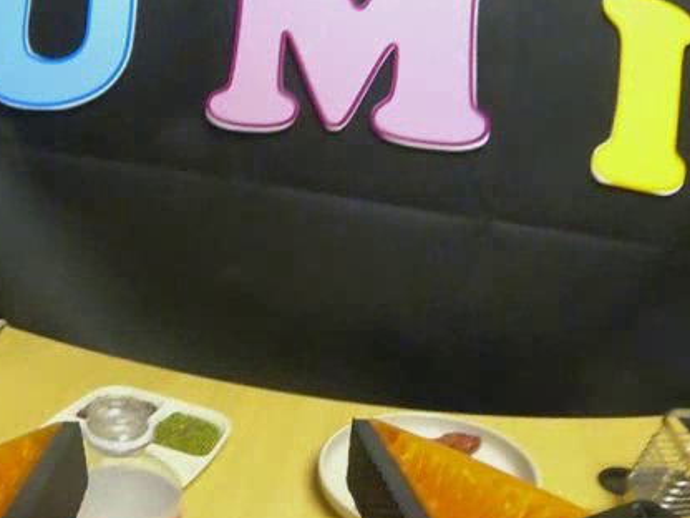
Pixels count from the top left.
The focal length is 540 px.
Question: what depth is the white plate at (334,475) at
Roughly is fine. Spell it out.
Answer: Forty-four centimetres.

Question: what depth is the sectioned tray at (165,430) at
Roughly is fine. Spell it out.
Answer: Forty-seven centimetres.

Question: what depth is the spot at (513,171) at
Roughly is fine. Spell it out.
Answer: Sixty-four centimetres.

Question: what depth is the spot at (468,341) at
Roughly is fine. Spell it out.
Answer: Sixty-nine centimetres.

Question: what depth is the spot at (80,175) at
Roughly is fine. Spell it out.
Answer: Sixty-five centimetres.

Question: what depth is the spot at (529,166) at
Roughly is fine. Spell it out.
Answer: Sixty-four centimetres.

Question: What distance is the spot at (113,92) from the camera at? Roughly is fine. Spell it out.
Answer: Sixty-two centimetres.

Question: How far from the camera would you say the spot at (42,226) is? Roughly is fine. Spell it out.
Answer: Sixty-seven centimetres.

